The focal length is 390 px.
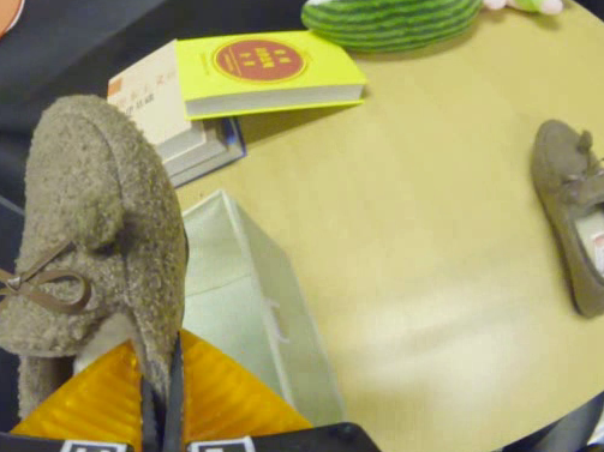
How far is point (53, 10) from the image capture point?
487mm

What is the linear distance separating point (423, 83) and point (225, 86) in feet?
1.00

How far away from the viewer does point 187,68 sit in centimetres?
49.1

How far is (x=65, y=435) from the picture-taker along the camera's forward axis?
0.226 ft

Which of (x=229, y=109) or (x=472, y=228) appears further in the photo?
(x=229, y=109)

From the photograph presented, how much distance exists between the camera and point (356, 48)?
0.57 metres

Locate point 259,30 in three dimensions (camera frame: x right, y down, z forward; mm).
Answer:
(-57, -452, 697)

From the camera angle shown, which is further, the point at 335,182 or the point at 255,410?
the point at 335,182

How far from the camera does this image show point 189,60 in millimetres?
503

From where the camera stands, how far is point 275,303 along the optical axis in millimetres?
315

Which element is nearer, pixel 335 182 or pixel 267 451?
pixel 267 451

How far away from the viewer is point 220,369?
0.381 ft

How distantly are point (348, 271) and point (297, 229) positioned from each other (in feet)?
0.32

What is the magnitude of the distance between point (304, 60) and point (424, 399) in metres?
0.53

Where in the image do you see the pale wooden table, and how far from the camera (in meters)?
[432, 267], 0.409 meters

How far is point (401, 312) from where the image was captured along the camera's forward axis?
1.303 feet

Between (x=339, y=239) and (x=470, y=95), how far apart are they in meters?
0.31

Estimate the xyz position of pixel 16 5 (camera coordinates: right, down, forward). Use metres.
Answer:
(-0.480, -0.463, 0.441)

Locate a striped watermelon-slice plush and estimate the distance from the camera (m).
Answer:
[390, 5], 0.463 m
